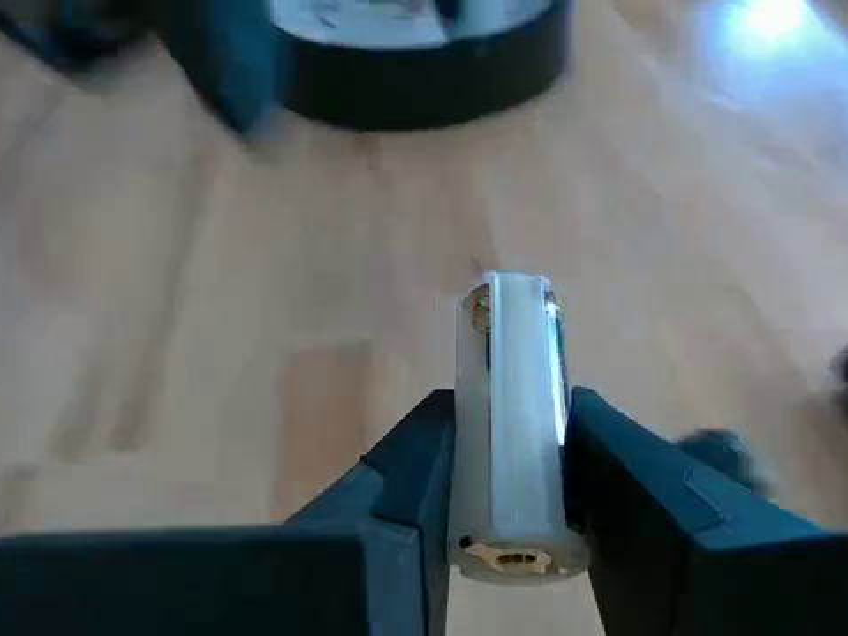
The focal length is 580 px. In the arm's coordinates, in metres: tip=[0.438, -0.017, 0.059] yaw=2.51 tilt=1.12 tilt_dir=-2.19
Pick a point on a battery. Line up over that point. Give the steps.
Battery: at (511, 421)
Where the gripper would land: (522, 416)
Offset right in the image ≈ -0.003 m
Offset up in the image ≈ -0.012 m
Image right, in the arm's axes = (cos(yaw), sin(yaw)) = (cos(2.51), sin(2.51)) = (-0.807, 0.590)
Image up, in the arm's axes = (-sin(yaw), cos(yaw)) = (-0.590, -0.807)
Move = offset right × image right + offset up × image up = -0.003 × (-0.807, 0.590) + (-0.012) × (-0.590, -0.807) = (0.010, 0.008) m
New position = tip + move = (0.438, -0.017) + (0.010, 0.008) = (0.448, -0.009) m
Distance to move = √(0.010² + 0.008²) = 0.013 m
Lined up to begin with (within 0.02 m)? 0.013 < 0.02, so yes
